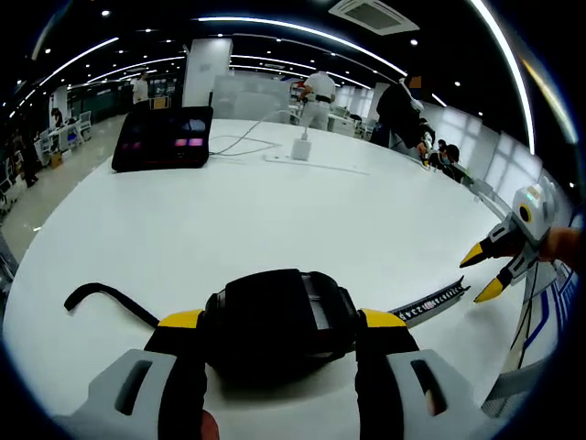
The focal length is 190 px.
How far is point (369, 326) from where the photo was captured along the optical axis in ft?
0.260

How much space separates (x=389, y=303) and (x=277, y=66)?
6702 mm

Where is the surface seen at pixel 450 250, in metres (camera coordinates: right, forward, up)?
(0.324, 0.281, -0.057)

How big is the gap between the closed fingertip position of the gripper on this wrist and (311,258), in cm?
10.0

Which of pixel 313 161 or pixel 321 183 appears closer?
pixel 321 183

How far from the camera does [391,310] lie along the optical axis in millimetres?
160

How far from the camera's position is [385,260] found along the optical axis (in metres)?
0.230

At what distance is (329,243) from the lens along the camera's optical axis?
238mm

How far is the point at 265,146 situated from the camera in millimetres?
526

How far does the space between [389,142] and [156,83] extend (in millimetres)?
5228

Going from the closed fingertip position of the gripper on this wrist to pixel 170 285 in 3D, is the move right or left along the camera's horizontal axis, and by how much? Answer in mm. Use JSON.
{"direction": "left", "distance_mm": 110}

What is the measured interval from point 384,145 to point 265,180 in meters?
1.247

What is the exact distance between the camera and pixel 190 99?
286.8 centimetres

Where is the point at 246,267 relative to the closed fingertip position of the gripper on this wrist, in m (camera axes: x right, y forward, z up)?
(-0.044, 0.070, 0.014)

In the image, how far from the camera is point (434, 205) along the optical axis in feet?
1.508

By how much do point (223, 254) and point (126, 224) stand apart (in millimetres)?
146

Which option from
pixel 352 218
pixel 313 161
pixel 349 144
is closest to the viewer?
pixel 352 218

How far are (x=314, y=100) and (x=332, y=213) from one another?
8.005 feet

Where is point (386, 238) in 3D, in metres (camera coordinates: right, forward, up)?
(0.154, 0.271, -0.026)

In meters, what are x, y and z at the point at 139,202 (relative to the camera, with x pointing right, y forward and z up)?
(-0.222, 0.228, 0.030)

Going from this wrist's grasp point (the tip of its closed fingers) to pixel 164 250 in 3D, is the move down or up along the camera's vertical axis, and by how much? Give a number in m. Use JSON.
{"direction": "up", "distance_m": 0.028}

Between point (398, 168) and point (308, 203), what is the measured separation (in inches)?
25.18

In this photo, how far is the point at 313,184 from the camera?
370mm

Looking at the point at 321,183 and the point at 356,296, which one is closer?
the point at 356,296

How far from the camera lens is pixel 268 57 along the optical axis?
4181 mm

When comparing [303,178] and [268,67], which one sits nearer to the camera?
[303,178]

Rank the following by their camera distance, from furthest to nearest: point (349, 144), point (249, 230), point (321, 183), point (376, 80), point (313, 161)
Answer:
1. point (376, 80)
2. point (349, 144)
3. point (313, 161)
4. point (321, 183)
5. point (249, 230)
